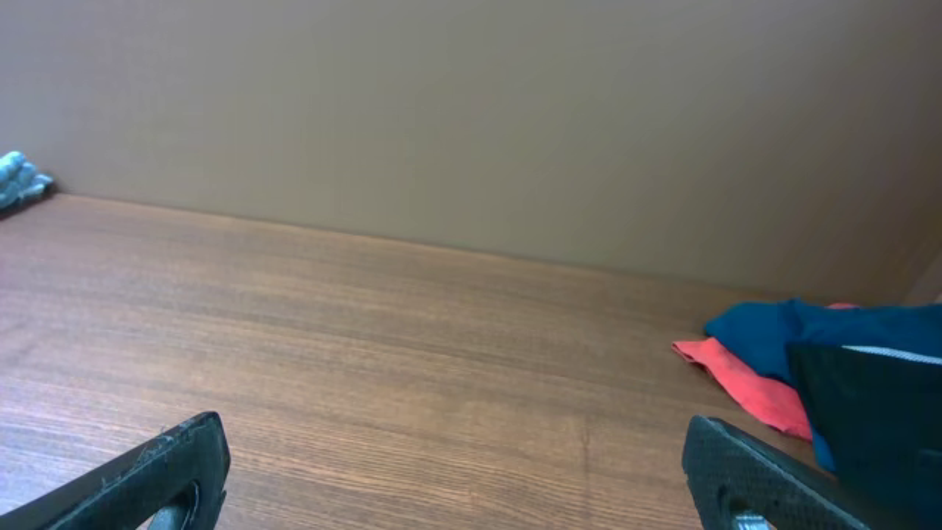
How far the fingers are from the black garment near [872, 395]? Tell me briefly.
The black garment sits 39.4 centimeters from the gripper's fingertips.
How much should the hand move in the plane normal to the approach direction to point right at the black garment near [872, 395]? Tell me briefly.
It's 29.6 centimeters right and 16.1 centimeters down.
